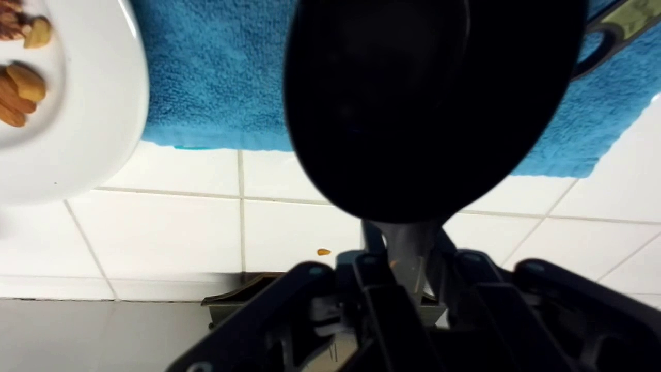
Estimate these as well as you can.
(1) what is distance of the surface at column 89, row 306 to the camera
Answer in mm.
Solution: 328 mm
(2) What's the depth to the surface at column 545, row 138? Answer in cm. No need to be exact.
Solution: 21 cm
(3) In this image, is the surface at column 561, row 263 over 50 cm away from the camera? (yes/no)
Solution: no
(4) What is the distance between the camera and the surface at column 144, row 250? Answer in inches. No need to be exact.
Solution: 11 in
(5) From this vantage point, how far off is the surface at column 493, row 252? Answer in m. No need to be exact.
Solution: 0.31 m
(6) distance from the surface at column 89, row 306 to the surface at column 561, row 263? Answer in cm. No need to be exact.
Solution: 41 cm
